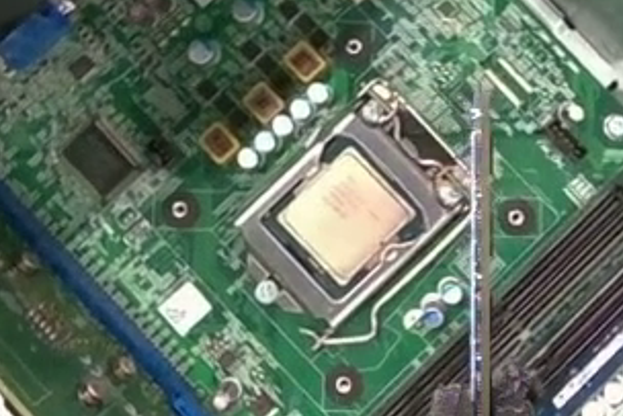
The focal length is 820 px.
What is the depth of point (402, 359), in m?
0.254
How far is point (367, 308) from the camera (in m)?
0.254
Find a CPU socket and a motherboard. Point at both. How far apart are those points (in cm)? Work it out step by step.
CPU socket: pixel (367, 205), depth ≈ 25.2 cm
Motherboard: pixel (117, 277), depth ≈ 25.4 cm
Difference across the image ≈ 8.2 cm
Depth difference = 25.4 − 25.2 = 0.2 cm
Total distance = √(difference across the image² + depth difference²) = √(8.2² + 0.2²) = 8.2 cm
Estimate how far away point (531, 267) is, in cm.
25.2
